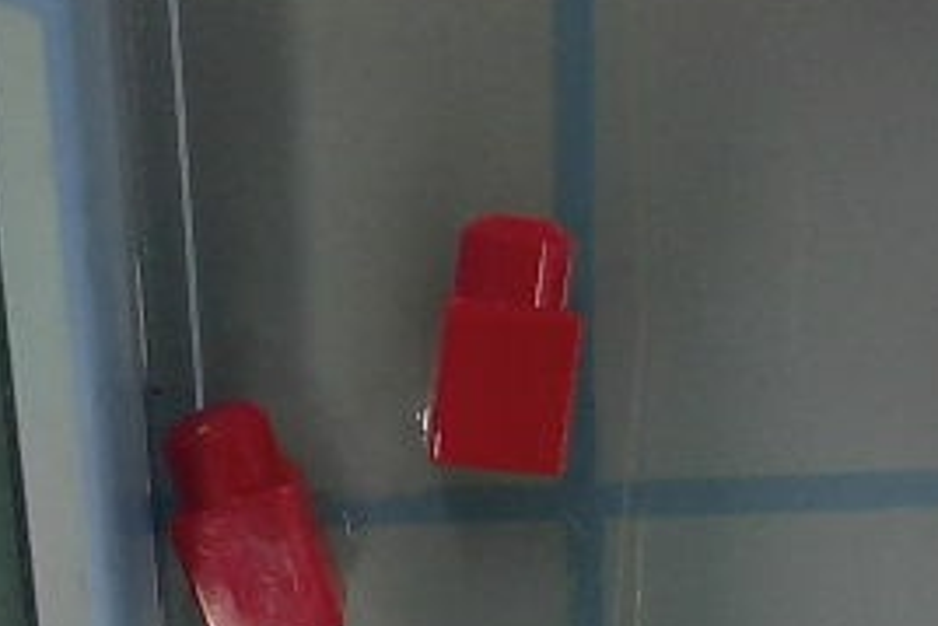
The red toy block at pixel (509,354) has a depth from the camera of 14.1 inches.
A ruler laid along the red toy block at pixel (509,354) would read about 2.2 inches.
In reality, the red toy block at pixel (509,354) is 1.2 inches wide.
